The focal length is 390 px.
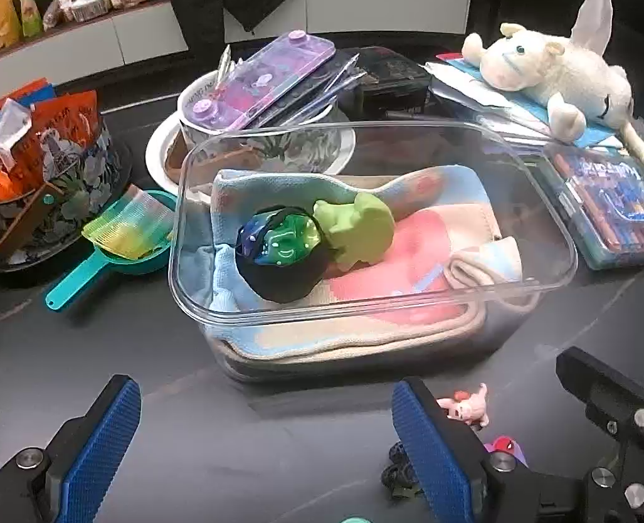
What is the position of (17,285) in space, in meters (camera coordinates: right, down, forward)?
(-0.279, 0.020, 0.276)

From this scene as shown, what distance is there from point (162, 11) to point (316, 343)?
1.240 m

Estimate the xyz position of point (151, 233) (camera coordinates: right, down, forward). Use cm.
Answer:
(-12.8, -2.2, 27.1)

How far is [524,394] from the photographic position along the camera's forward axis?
24.2 cm

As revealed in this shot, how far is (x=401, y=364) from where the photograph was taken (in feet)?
0.836

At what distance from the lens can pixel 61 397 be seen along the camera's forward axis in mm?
221

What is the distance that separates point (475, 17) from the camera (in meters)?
1.230

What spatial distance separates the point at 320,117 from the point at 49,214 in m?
0.244

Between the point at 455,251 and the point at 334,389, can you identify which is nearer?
the point at 334,389

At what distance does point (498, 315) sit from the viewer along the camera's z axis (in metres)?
0.220

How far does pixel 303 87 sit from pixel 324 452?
0.967 ft

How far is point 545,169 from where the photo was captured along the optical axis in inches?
14.46

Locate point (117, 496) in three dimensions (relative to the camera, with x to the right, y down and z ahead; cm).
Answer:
(-12.4, 14.9, 18.6)

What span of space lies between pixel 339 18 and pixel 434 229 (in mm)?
1192

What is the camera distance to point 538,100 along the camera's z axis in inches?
16.63

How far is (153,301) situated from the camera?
10.84 inches

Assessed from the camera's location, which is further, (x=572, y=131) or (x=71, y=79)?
(x=71, y=79)

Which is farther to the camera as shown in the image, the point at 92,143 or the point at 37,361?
the point at 92,143

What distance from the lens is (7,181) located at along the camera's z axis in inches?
9.81

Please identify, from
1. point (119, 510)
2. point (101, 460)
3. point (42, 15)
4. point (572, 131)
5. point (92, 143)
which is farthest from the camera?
point (42, 15)

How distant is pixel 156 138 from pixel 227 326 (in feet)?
0.939

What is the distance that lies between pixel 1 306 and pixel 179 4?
3.624ft

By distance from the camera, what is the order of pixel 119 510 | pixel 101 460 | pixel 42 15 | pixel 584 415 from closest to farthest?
pixel 101 460 < pixel 119 510 < pixel 584 415 < pixel 42 15
